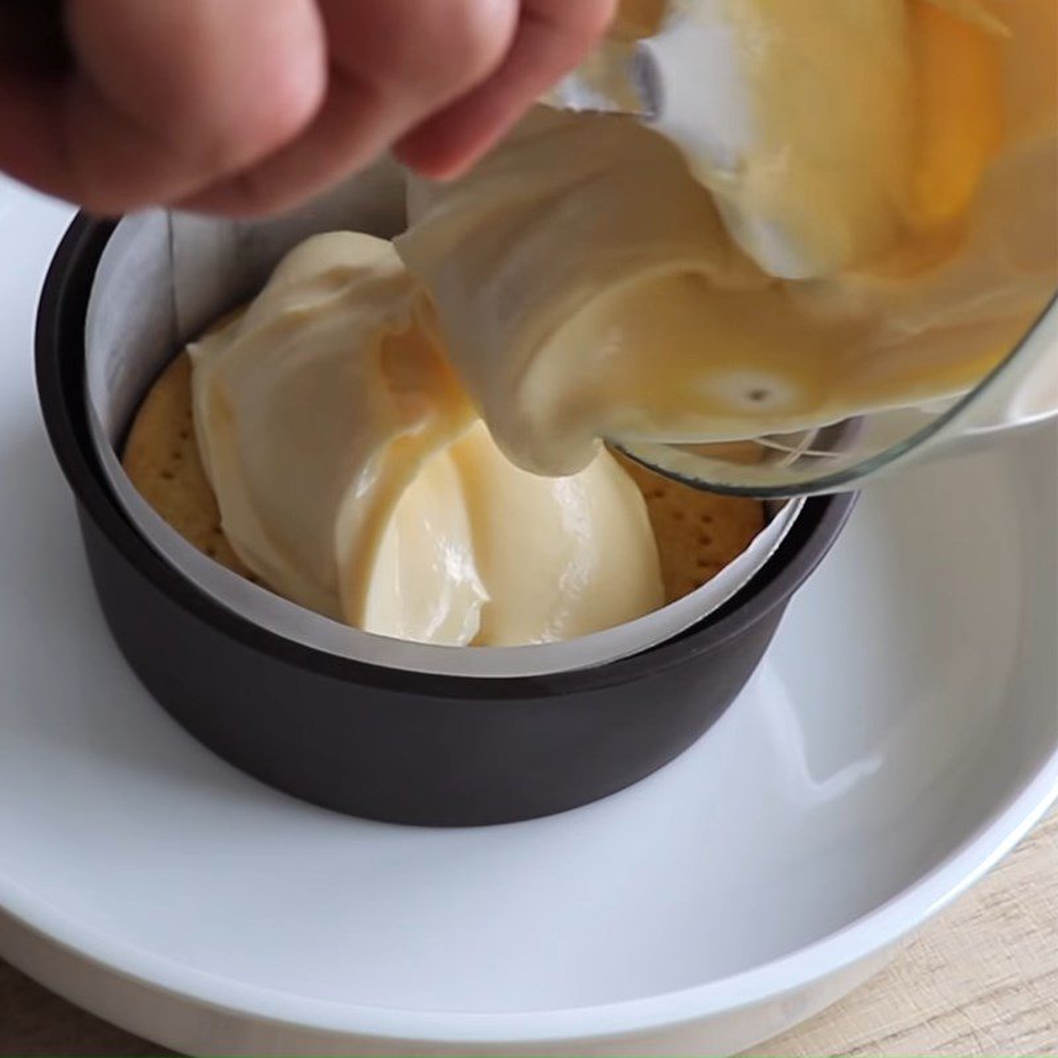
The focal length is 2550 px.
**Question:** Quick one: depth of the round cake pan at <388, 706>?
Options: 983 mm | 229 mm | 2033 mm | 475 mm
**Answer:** 475 mm

